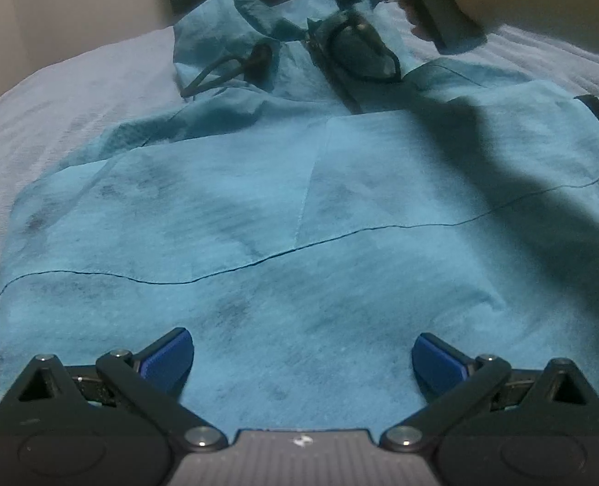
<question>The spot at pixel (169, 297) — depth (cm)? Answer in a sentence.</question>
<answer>In camera coordinates, the spot at pixel (169, 297) has a depth of 15.1 centimeters.</answer>
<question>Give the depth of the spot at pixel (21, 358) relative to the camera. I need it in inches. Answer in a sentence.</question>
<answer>The z-distance from the camera to the spot at pixel (21, 358) is 4.3 inches.</answer>
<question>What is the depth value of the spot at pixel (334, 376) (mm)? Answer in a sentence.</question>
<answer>The range from the camera to the spot at pixel (334, 376) is 130 millimeters.</answer>
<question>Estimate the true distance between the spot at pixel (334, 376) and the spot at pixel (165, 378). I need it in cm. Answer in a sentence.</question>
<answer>Taking depth into account, the spot at pixel (334, 376) and the spot at pixel (165, 378) are 6.6 centimeters apart.</answer>
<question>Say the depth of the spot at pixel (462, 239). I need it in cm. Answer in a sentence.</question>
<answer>Seen from the camera, the spot at pixel (462, 239) lies at a depth of 18.2 centimeters.</answer>
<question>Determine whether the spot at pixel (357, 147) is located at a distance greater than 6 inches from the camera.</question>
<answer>Yep</answer>
